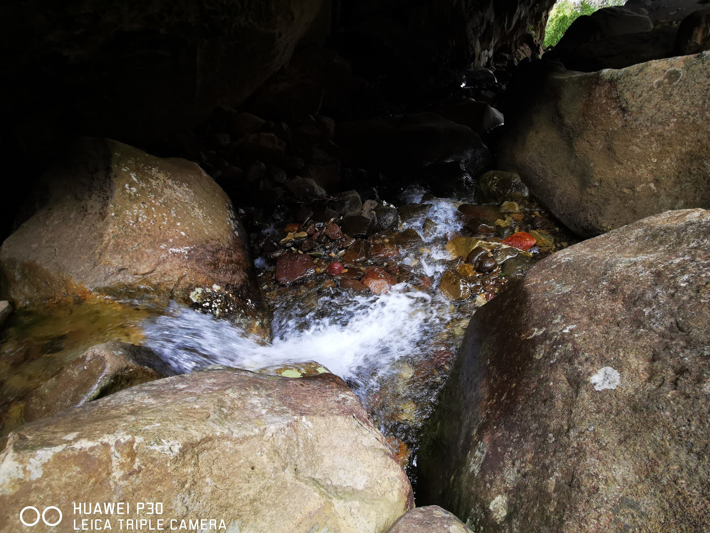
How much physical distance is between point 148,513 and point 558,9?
2802 cm

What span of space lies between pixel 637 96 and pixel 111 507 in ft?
15.1

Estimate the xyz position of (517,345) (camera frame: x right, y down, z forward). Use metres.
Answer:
(0.75, 0.37, 1.79)

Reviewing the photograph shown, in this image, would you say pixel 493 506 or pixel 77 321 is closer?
pixel 493 506

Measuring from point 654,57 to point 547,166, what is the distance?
157 inches

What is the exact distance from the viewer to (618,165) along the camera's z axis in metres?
3.65

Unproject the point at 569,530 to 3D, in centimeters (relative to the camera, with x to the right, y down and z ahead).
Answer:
(66, 82, 119)

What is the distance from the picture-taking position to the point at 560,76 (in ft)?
14.7

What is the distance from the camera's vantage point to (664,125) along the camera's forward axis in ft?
10.9

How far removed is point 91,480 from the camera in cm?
122

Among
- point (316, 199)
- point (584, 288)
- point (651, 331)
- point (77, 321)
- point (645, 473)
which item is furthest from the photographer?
point (316, 199)

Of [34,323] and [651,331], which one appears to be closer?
[651,331]

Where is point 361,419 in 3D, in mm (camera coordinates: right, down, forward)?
(27, 677, 1709)

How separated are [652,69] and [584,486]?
379 centimetres

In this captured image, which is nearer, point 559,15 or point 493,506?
point 493,506

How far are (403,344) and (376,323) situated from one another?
388 millimetres

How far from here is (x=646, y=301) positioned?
154 centimetres

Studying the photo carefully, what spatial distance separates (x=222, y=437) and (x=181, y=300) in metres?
1.99

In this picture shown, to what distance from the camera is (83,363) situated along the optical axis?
2.06 meters

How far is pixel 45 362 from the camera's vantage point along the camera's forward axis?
2.34 metres

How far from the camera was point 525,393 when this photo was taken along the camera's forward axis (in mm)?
1598

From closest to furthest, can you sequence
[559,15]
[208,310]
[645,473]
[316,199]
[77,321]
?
[645,473] → [77,321] → [208,310] → [316,199] → [559,15]

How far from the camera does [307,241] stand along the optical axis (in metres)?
4.59
